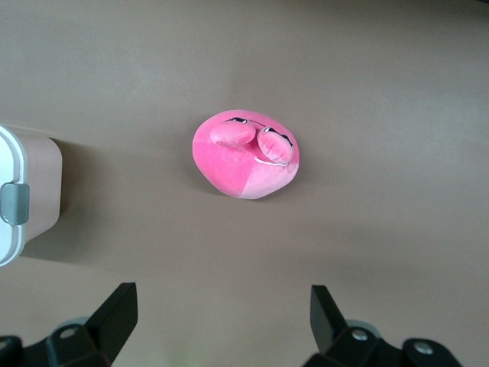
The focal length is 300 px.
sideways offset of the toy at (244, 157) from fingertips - 1.1 centimeters right
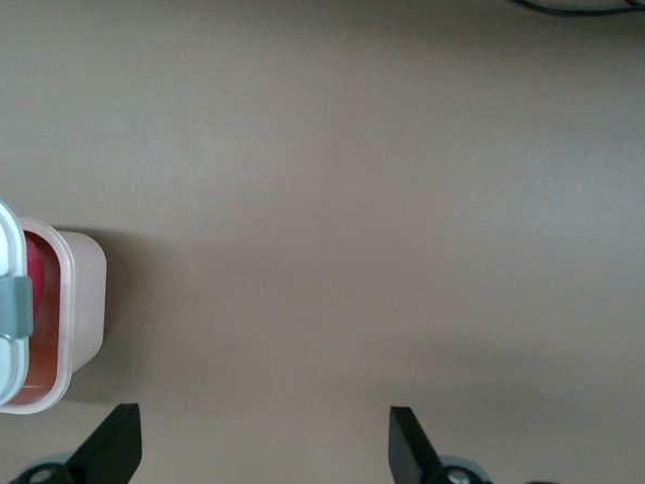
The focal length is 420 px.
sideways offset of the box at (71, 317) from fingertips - 25.2 centimeters left
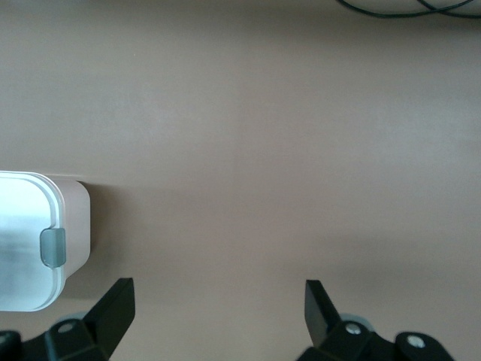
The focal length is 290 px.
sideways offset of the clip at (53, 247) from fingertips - 30.0 centimeters left
